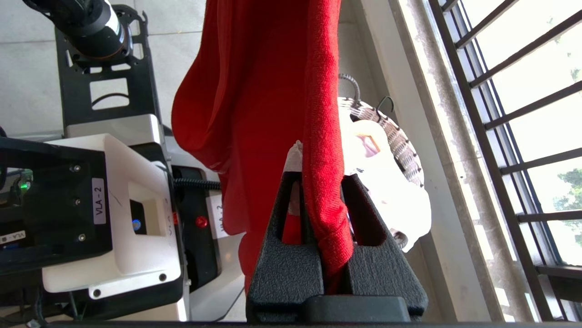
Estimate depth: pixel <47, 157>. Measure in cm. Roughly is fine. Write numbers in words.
Twenty-four centimetres.

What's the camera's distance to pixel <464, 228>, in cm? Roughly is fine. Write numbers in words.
Eighty-four centimetres.

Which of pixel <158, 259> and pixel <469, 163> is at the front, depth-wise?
Pixel <158, 259>.

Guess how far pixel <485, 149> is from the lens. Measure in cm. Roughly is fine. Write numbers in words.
Eighty-two centimetres.

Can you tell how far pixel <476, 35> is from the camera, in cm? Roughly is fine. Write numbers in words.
Eighty-two centimetres.

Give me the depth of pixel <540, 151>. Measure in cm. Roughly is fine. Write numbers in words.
Seventy-four centimetres.

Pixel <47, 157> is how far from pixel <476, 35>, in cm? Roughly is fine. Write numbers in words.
Ninety-eight centimetres.

